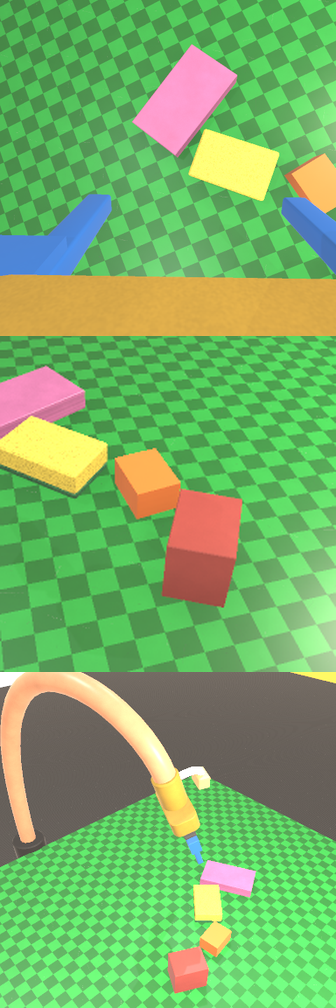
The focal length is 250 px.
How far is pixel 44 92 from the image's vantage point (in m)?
0.394

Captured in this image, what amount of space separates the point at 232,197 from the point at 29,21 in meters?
0.416

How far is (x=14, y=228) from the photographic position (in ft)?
1.261

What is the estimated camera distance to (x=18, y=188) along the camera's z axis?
0.389m

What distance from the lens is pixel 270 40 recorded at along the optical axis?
335 mm

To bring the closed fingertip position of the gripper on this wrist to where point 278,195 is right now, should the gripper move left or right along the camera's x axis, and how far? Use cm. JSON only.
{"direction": "right", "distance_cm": 12.6}

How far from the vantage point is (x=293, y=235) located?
0.309 m

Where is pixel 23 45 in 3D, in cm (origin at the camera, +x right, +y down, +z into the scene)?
(-22.8, -19.4, 40.8)

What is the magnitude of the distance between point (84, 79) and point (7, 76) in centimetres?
13.1

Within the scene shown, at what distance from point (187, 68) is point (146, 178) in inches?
6.25

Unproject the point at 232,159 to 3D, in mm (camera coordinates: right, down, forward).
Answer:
(80, -10, 302)

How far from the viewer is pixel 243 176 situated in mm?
298

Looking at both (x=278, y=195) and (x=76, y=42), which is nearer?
(x=278, y=195)

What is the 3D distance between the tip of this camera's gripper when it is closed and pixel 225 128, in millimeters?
214

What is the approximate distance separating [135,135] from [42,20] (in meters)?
0.244

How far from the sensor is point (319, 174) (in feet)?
0.919

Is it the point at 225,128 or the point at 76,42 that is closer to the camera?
the point at 225,128

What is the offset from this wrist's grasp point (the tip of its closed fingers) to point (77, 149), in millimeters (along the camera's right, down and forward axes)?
(-150, -48, 230)

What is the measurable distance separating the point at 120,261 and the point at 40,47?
349 mm

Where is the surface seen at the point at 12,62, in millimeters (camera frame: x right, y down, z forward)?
(-245, -167, 409)

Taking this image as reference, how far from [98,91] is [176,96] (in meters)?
0.125

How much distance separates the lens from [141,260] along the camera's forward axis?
34.4cm

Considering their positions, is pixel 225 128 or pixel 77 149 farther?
pixel 77 149

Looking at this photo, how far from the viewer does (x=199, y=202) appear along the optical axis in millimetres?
335
